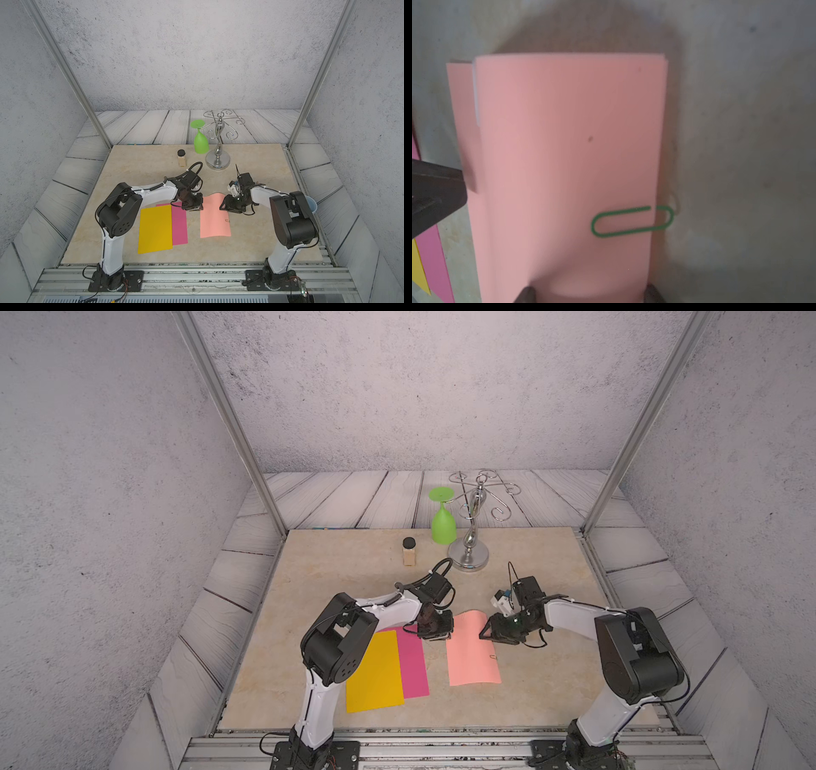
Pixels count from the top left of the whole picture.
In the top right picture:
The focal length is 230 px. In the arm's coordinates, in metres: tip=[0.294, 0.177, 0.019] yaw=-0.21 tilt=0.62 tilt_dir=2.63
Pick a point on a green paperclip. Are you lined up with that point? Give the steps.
Green paperclip: pixel (632, 222)
Spot straight below the gripper: (591, 291)
Gap right in the picture ≈ 0.015 m
Gap up in the picture ≈ 0.035 m
Picture right, in the arm's axes = (cos(yaw), sin(yaw)) = (cos(-0.21), sin(-0.21)) = (0.978, -0.208)
Picture up, in the arm's axes = (-sin(yaw), cos(yaw)) = (0.208, 0.978)
Move = gap right × picture right + gap up × picture up = 0.015 × (0.978, -0.208) + 0.035 × (0.208, 0.978) = (0.022, 0.031) m
New position = tip + move = (0.294, 0.177) + (0.022, 0.031) = (0.316, 0.208) m
Length of the move = √(0.022² + 0.031²) = 0.038 m
Lined up (within 0.02 m)? 0.038 ≥ 0.02, so no
